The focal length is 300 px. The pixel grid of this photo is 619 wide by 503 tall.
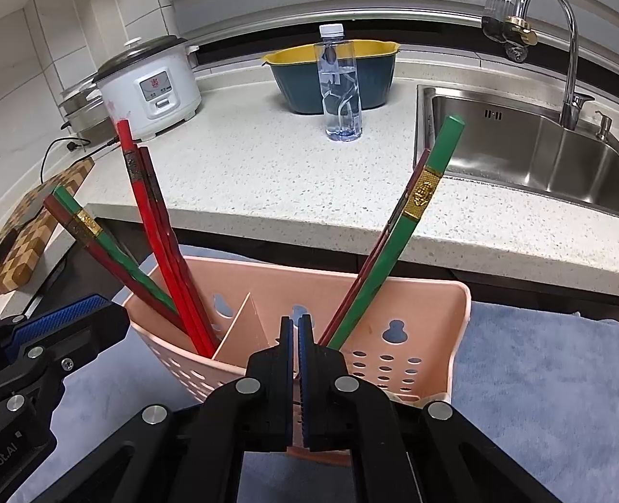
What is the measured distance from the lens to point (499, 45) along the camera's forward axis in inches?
21.11

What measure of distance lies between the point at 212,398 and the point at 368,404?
0.137ft

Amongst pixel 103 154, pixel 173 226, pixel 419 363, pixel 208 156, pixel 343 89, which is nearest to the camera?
pixel 419 363

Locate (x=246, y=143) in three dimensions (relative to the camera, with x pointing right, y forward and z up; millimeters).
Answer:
(-104, 474, 182)

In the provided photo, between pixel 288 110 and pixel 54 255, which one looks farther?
pixel 288 110

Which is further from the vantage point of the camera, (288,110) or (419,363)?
(288,110)

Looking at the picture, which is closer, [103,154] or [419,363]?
[419,363]

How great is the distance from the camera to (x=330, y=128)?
16.74 inches

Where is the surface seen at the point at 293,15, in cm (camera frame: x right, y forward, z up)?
(-3.5, 63.1, 65.0)

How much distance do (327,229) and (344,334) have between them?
17.2cm

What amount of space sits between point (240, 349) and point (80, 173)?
64.9 cm

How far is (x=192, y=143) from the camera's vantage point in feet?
1.714

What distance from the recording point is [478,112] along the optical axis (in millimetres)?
570

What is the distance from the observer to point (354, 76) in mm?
363

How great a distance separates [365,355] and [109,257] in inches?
6.67

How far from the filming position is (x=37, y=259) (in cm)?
35.3

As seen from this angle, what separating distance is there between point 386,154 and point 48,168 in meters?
1.071

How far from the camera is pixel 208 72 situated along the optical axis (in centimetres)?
80.4

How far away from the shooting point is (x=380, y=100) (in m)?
0.499

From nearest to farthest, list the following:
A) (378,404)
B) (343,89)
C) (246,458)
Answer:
(378,404), (246,458), (343,89)

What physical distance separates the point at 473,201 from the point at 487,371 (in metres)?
0.184

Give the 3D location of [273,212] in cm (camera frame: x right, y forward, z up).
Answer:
(-4.0, 33.1, 4.4)

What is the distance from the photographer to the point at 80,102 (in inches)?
22.72
